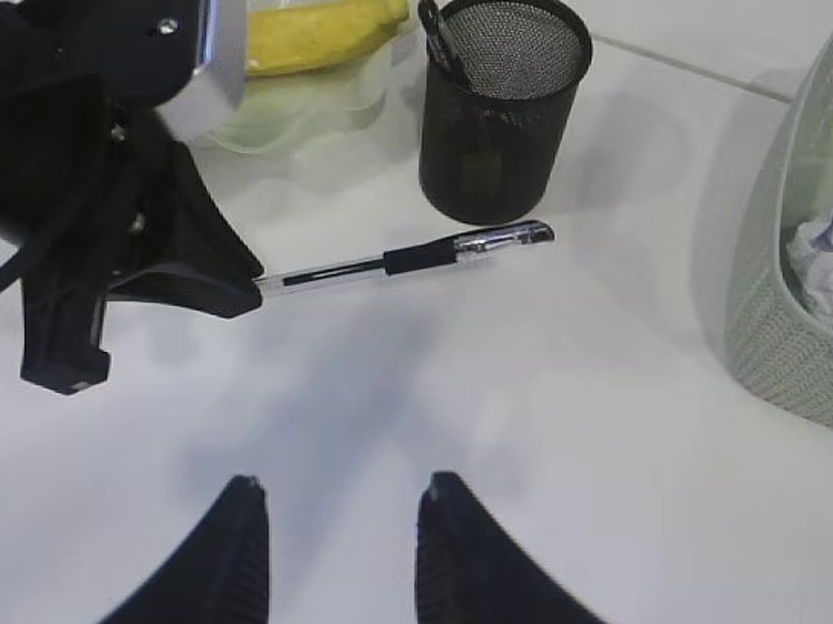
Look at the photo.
gripper lateral delta to the pale green plate seen at [312, 101] (mm; positive means left)	10
the pen holder seen at [495, 107] horizontal side vs hand	right
range to the banana seen at [312, 35] from gripper tips (mm)	421
Image-frame vertical shift to point the fingers at the pen holder seen at [495, 107]	up
distance camera to the pale green plate seen at [312, 101] (mm)	505
